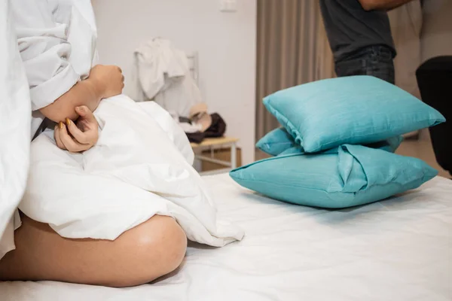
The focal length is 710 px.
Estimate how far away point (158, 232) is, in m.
1.432
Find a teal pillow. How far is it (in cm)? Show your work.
Location: (335, 176)
Edge pixels: (234, 179), (436, 173)
Size in the image = sqrt((436 - 234)**2 + (179 - 173)**2) = 202 px
True size ~ 52.0 cm
Depth = focal length * true size / size in the image = 710 * 52.0 / 202 = 182.8 cm
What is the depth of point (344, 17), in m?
2.613
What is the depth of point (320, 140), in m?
1.839
